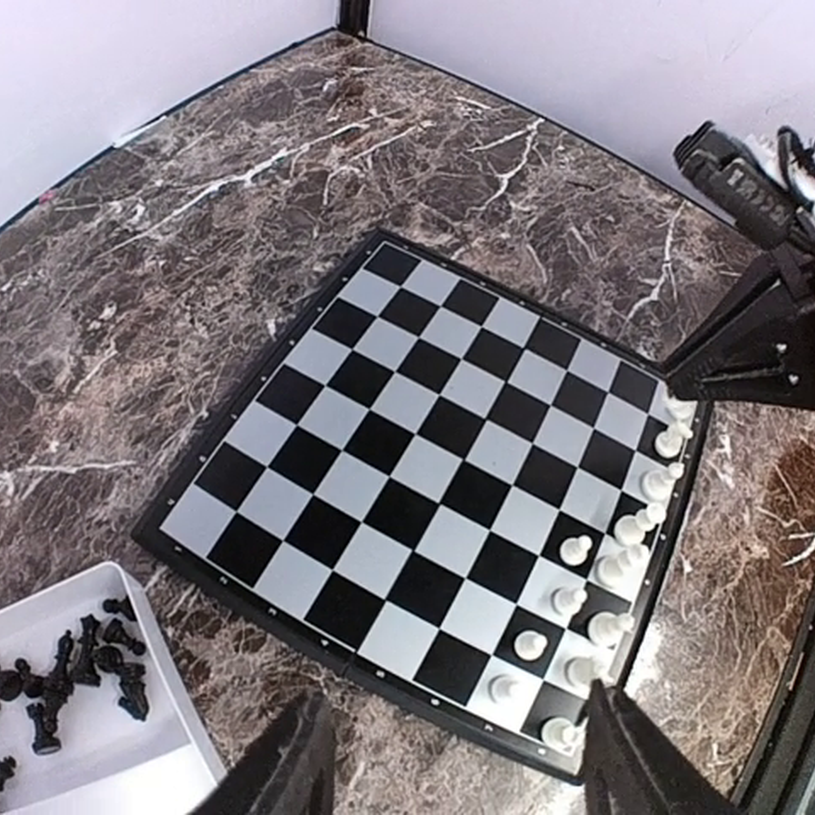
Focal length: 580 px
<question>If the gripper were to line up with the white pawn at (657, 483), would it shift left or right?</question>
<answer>right</answer>
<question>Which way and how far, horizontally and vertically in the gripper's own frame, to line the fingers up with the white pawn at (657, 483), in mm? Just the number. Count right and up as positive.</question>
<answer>[127, -93]</answer>
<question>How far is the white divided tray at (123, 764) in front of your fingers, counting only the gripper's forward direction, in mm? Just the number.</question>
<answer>78</answer>
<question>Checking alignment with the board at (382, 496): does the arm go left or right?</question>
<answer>left</answer>
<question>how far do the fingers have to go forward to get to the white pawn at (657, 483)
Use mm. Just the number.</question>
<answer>233</answer>
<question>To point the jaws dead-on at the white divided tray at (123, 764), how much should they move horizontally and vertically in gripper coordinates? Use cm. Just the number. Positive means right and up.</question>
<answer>[-17.6, -18.4]</answer>
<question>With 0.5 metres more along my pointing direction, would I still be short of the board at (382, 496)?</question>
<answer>no</answer>
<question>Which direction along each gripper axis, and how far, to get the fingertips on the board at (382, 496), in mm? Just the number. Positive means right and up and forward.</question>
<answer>[-39, -89, 214]</answer>
